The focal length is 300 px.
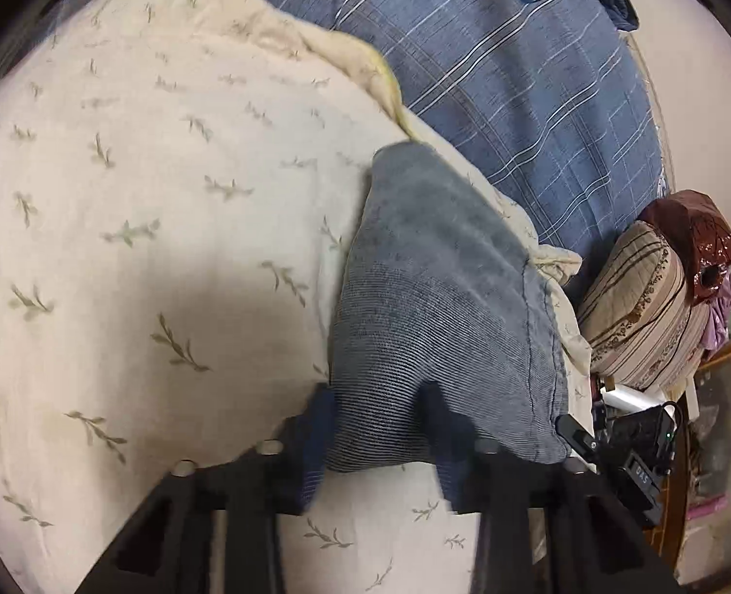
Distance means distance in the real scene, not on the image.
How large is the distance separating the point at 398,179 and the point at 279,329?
4.96 inches

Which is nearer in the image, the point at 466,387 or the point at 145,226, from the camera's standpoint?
the point at 145,226

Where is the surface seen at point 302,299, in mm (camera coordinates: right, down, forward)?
(-29, 1, 140)

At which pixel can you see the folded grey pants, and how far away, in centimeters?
(442, 317), 14.7 centimeters

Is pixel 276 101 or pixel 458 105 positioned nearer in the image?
pixel 276 101

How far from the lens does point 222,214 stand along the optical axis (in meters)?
0.124

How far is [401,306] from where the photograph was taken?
0.138m

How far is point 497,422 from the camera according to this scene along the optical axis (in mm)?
148

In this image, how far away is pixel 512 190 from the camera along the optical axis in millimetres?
385

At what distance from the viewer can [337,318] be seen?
14.8 centimetres

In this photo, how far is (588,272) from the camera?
0.508 metres

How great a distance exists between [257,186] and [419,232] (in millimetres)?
92

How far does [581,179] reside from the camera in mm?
375

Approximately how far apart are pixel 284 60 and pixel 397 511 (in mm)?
352

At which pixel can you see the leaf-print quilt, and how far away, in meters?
[155,200], 0.102 meters

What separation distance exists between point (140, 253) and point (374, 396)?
109mm

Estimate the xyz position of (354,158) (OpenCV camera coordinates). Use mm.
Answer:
(-9, -106, 215)

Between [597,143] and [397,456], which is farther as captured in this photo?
[597,143]

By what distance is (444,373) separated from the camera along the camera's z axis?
0.448ft
